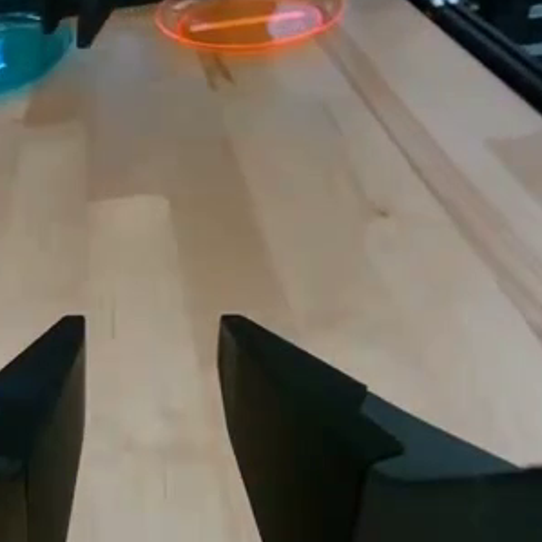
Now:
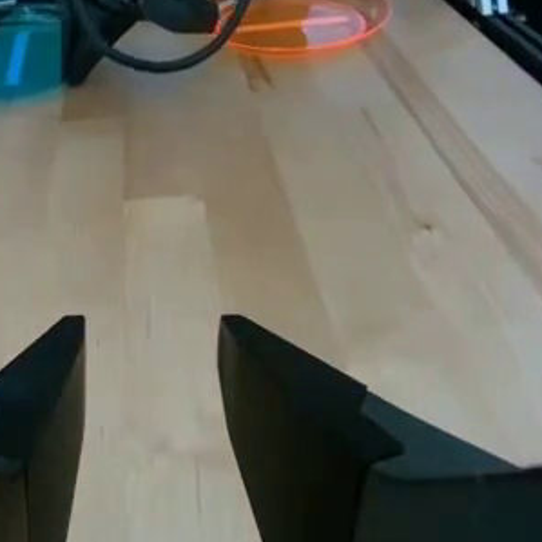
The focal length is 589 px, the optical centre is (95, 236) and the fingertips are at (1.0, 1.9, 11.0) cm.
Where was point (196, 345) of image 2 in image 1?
[162, 343]
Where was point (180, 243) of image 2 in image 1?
[145, 243]
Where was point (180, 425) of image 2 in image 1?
[145, 422]
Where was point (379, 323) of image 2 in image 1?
[340, 310]
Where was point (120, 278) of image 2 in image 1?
[87, 281]
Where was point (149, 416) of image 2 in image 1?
[113, 414]
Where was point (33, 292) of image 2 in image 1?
[1, 299]
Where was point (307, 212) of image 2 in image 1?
[267, 206]
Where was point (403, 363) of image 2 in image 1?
[362, 345]
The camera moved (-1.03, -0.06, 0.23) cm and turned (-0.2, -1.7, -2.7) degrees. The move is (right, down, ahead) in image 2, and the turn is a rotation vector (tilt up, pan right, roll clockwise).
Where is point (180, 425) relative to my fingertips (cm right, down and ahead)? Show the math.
Same point in image 1: (145, 422)
Lens distortion: small
Corrected for the turn = (145, 422) rotated by (0.2, 1.7, 2.7) degrees = (154, 423)
Disparity in x = 154 − 180 = -26 px
Pixels from centre = 154 − 95 = 59 px
Depth = (focal length × move right − pixels from centre × move ahead) / disparity = (589 × (-1.03) − 59 × 0.23) / (-26) = (-606.67 − 13.57) / (-26) = -620.24 / (-26) = 23.9 cm
Right of the camera = (x − centre x) × depth / focal length = (180 − 95) × 23.9 / 589 = 3.4 cm
Down from the camera = (y − centre y) × depth / focal length = (425 − 236) × 23.9 / 589 = 7.7 cm
Offset = (right, down, depth) − fingertips = (3.4, 7.7, 23.9) − (1.0, 1.9, 11.0) = (2.4, 5.8, 12.9) cm
Between the fingers? no
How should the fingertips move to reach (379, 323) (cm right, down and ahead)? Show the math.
Same point in image 1: (340, 310)
Lens distortion: small, but the point shifts too little to triangulate reliably
Estimated depth ≈ 26.8 cm
Right of the camera = (x − centre x) × depth / focal length = (379 − 95) × 26.8 / 589 = 12.9 cm
Down from the camera = (y − centre y) × depth / focal length = (323 − 236) × 26.8 / 589 = 4.0 cm
Offset = (right, down, depth) − fingertips = (12.9, 4.0, 26.8) − (1.0, 1.9, 11.0) = (11.9, 2.1, 15.8) cm
Between the fingers? no
